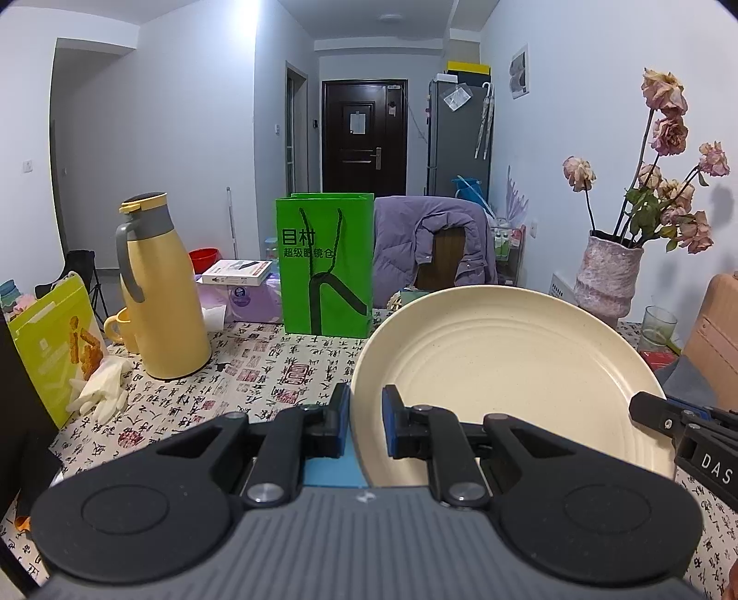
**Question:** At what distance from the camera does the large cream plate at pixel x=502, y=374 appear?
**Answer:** 0.204 meters

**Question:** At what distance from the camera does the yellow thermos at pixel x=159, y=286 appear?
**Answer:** 0.488 meters

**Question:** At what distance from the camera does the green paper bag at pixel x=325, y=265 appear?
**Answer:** 0.650 meters

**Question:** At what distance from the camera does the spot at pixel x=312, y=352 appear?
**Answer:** 0.640 meters

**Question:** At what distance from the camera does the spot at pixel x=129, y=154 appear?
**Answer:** 2.602 meters

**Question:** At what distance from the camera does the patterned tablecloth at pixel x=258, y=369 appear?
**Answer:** 0.597 meters

